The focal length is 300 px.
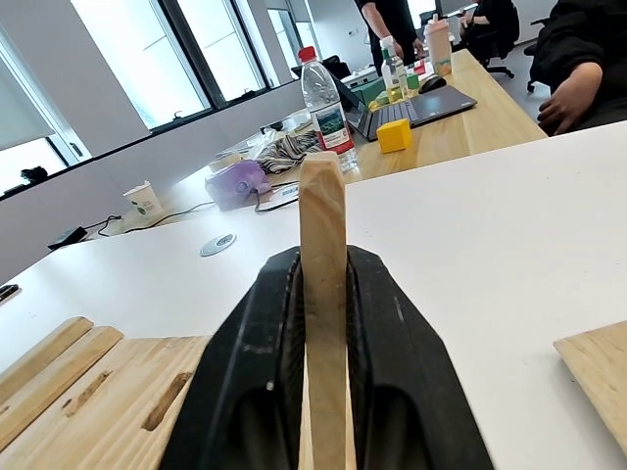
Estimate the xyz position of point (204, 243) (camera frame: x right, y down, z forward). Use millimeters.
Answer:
(-193, 2, 486)

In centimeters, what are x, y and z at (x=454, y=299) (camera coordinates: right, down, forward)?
(9.2, 4.0, 20.8)

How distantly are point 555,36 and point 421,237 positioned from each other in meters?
0.91

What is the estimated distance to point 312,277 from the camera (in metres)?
0.08

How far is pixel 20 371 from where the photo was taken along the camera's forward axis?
12.24 inches

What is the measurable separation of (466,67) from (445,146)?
0.84m

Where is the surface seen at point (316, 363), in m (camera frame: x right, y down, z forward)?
(-0.002, 0.037, 0.091)

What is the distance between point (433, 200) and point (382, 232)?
2.89 inches

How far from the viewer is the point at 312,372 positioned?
92 millimetres

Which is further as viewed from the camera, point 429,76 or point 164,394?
point 429,76

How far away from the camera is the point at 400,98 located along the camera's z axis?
1.03m

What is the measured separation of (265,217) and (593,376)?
0.43 metres

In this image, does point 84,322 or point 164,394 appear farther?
point 84,322

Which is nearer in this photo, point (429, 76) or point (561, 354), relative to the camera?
point (561, 354)

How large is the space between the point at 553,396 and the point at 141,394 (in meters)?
0.24

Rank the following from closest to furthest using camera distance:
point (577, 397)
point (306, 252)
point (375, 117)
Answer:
point (306, 252), point (577, 397), point (375, 117)

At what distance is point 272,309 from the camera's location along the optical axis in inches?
2.68

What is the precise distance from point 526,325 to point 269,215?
386 millimetres

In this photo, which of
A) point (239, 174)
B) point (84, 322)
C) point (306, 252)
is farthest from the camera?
point (239, 174)

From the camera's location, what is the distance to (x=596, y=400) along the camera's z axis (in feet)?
0.38

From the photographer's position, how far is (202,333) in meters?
0.28

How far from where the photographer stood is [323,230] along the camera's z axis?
0.269 ft

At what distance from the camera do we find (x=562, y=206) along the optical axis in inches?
9.83
